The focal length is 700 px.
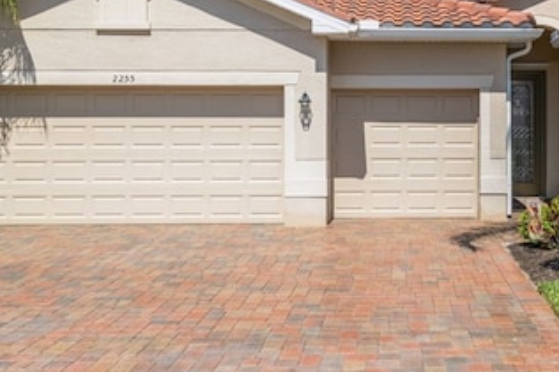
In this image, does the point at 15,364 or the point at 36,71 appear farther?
the point at 36,71

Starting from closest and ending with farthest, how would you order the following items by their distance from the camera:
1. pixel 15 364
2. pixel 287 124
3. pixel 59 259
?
pixel 15 364, pixel 59 259, pixel 287 124

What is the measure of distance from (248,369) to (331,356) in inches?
28.3

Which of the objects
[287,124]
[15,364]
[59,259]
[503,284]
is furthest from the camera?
[287,124]

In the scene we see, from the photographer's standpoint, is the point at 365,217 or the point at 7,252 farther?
the point at 365,217

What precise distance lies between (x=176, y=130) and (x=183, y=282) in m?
4.76

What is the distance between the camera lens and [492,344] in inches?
246

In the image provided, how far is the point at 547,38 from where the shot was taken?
14477mm

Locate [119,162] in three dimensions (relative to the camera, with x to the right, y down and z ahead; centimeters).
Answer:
(-285, -46, 1335)

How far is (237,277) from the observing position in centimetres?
918

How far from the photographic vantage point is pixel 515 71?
15009mm

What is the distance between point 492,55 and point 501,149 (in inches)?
69.5

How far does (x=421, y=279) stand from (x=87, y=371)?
4169 millimetres

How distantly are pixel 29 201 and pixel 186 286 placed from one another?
234 inches

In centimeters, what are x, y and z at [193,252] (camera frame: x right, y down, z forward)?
(-122, 96, 1078)

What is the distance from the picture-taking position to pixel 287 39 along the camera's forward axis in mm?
12506

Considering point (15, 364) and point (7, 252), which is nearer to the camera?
point (15, 364)

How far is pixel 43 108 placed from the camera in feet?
44.2

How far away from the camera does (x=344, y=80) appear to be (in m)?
13.1

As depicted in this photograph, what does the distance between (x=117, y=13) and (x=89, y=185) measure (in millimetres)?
3140

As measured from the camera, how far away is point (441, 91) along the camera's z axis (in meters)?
12.9

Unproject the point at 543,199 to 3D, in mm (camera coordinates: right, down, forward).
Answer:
(5829, 308, 14983)

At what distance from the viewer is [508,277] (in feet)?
28.1
